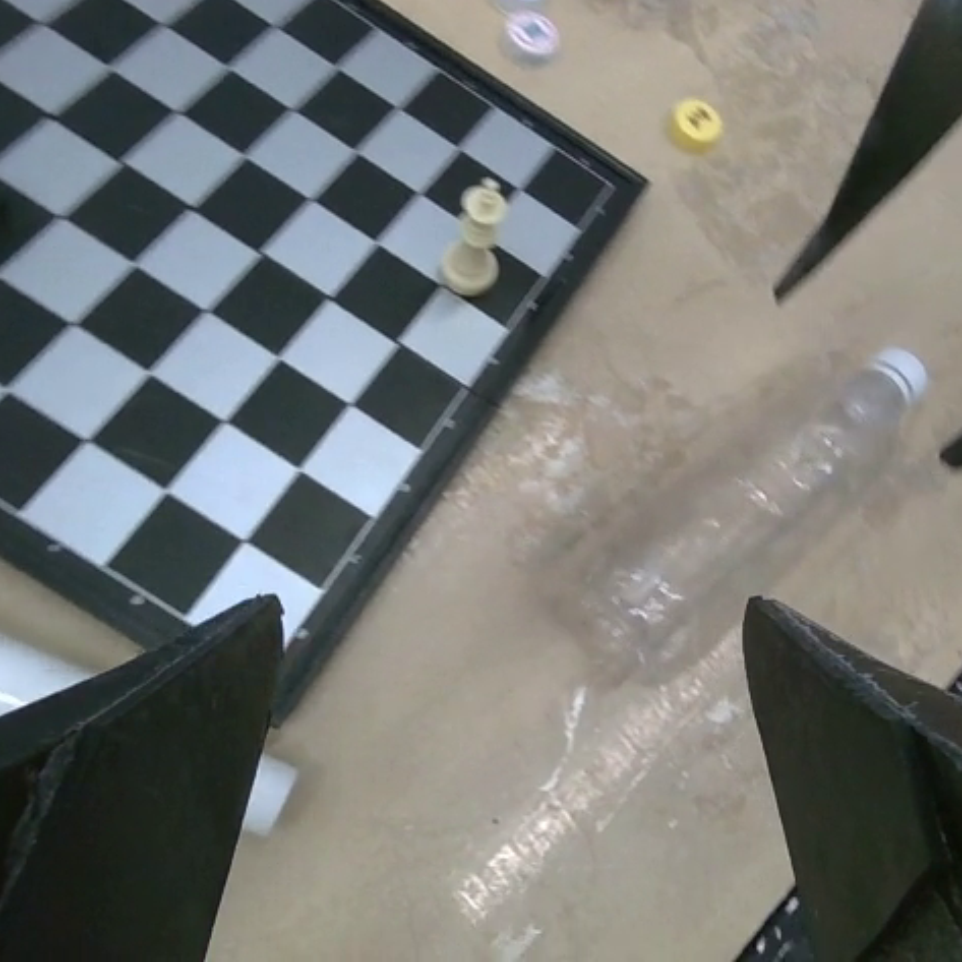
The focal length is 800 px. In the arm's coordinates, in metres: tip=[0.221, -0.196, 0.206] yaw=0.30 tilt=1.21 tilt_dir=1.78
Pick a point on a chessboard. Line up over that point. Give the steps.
Chessboard: pixel (196, 383)
Where the gripper would land: (420, 701)
Error right in the picture ≈ -0.099 m
Error up in the picture ≈ 0.119 m
Picture right, in the arm's axes = (cos(yaw), sin(yaw)) = (cos(0.30), sin(0.30)) = (0.955, 0.296)
Picture up, in the arm's axes = (-sin(yaw), cos(yaw)) = (-0.296, 0.955)
Move = error right · picture right + error up · picture up = -0.099 · (0.955, 0.296) + 0.119 · (-0.296, 0.955) = (-0.130, 0.084) m
Goal = tip + move = (0.221, -0.196) + (-0.130, 0.084) = (0.091, -0.112) m
Distance to move = √((-0.130)² + 0.084²) = 0.155 m
Lined up to begin with (within 0.02 m)? 0.155 ≥ 0.02, so no
